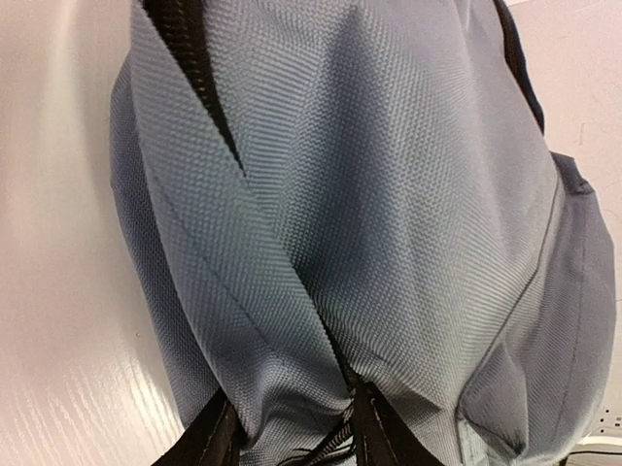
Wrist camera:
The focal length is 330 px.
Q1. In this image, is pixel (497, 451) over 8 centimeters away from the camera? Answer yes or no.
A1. yes

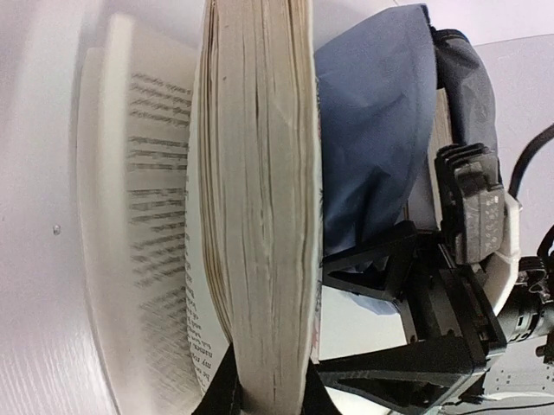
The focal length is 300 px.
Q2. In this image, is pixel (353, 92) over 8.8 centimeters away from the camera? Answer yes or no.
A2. yes

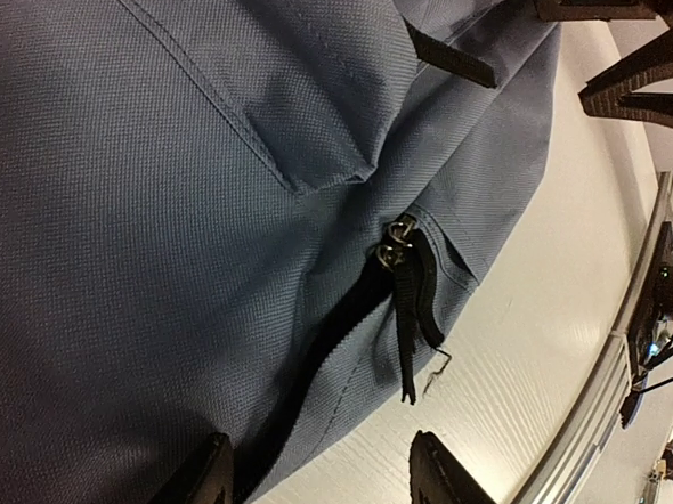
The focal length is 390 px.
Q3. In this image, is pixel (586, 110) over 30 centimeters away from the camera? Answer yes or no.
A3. no

